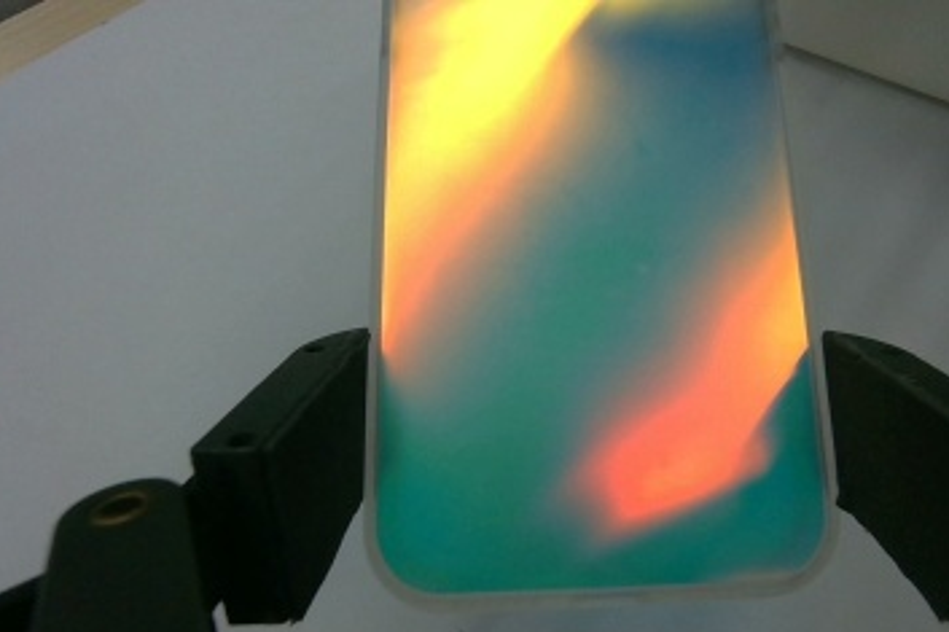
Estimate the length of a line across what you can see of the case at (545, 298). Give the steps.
Physical size ≈ 6.7 cm
Edges: (380, 298), (802, 298)
Size in pixels = 802 − 380 = 422 px
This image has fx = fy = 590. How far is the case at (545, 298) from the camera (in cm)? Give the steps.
Depth = focal length × physical size / size in pixels = 590 × 6.7 / 422 = 9.4 cm
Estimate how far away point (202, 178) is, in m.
0.246
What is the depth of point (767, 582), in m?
0.085
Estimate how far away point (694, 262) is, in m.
0.093
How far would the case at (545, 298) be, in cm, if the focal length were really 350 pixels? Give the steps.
Depth = focal length × physical size / size in pixels = 350 × 6.7 / 422 = 5.6 cm
